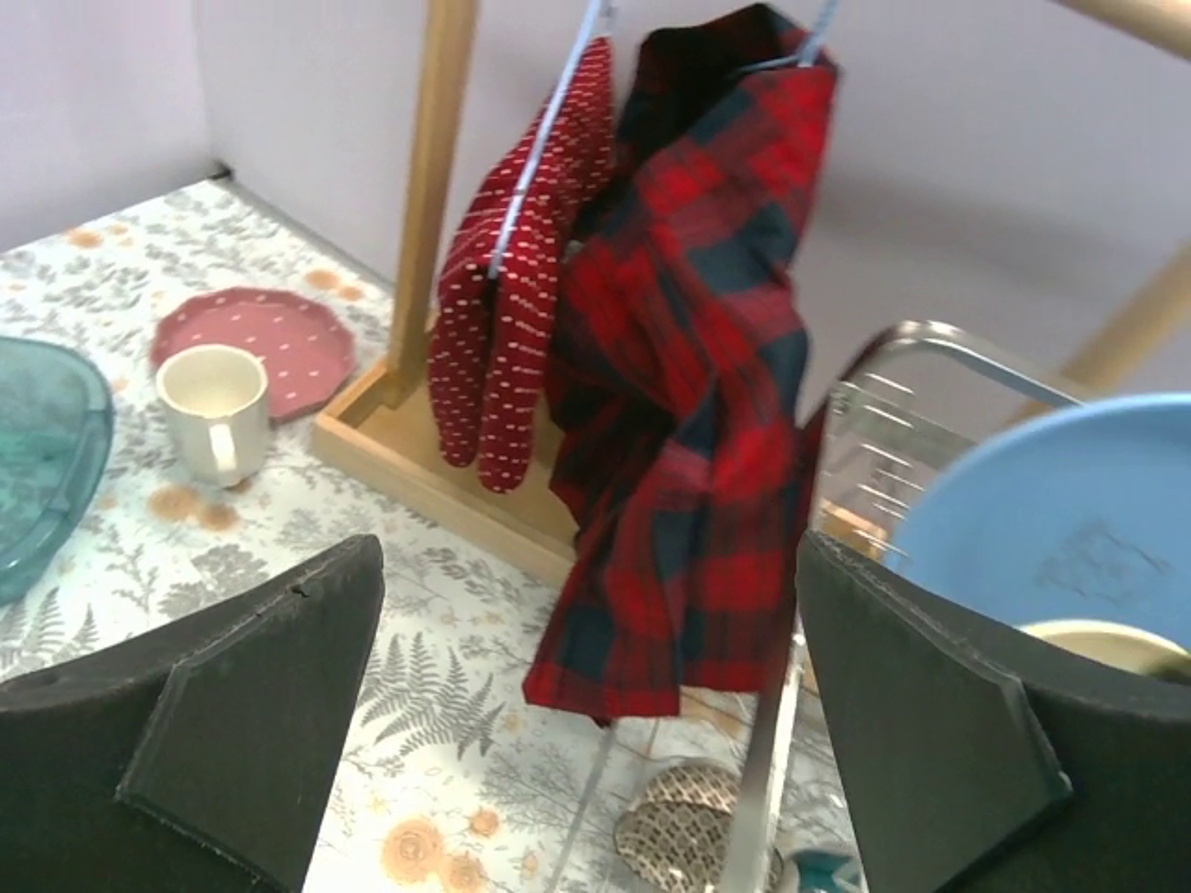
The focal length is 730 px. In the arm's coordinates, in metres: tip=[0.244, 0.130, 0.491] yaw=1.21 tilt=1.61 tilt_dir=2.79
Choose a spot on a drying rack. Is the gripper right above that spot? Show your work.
Drying rack: pixel (935, 333)
Spot straight below the gripper: below the image
Gap right in the image ≈ 0.209 m
Gap up in the image ≈ 0.226 m
Image right, in the arm's axes = (cos(yaw), sin(yaw)) = (cos(1.21), sin(1.21)) = (0.353, 0.936)
Image up, in the arm's axes = (-sin(yaw), cos(yaw)) = (-0.936, 0.353)
Move = gap right * image right + gap up * image up = 0.209 * (0.353, 0.936) + 0.226 * (-0.936, 0.353) = (-0.138, 0.275) m
Goal = tip + move = (0.244, 0.130) + (-0.138, 0.275) = (0.106, 0.405) m
Distance to move = sqrt((-0.138)^2 + 0.275^2) = 0.308 m
Lined up (within 0.02 m)? 0.308 >= 0.02, so no
